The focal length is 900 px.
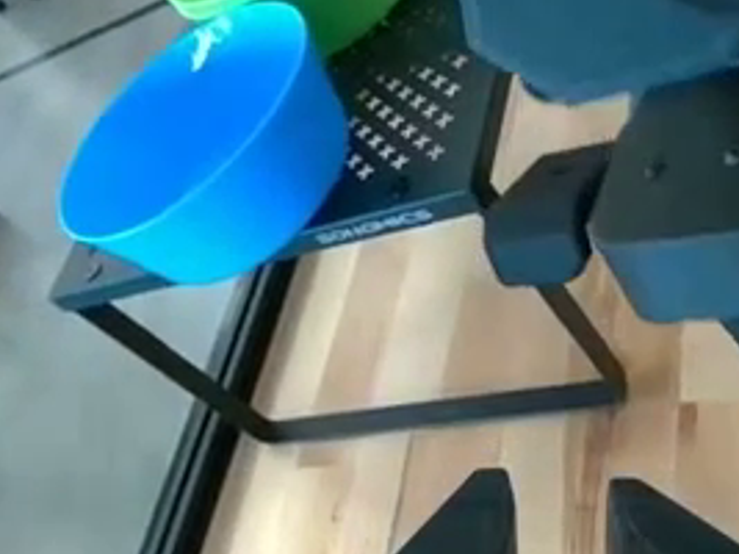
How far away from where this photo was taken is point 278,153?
318 mm

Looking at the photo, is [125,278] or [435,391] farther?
[435,391]

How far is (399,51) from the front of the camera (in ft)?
1.268

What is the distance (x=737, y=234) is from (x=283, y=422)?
372 millimetres

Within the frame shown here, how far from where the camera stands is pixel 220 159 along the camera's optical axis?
40.7cm

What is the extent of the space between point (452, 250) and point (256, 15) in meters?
0.202

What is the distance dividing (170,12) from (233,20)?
11.322 ft

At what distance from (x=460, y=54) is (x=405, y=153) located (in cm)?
5.1

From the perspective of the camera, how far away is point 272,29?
0.370m

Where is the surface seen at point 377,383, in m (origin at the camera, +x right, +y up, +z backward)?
(0.006, -0.060, -0.502)

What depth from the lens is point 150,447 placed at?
6.938ft

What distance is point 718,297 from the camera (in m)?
0.201

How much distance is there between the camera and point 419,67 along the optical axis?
0.370 metres

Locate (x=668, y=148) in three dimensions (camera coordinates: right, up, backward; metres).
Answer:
(0.073, 0.031, -0.213)

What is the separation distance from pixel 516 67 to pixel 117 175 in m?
0.249

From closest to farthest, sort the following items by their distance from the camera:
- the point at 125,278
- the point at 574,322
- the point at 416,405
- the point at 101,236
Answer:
the point at 101,236
the point at 574,322
the point at 125,278
the point at 416,405

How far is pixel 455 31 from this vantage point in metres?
0.370

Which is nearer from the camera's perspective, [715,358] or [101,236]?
[101,236]

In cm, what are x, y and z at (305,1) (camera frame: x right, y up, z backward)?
(-2.5, 11.3, -38.7)

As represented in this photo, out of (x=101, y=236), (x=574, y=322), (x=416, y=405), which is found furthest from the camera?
(x=416, y=405)

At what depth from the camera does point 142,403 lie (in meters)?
2.239

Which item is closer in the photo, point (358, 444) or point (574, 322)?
point (574, 322)

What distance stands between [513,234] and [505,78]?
82mm
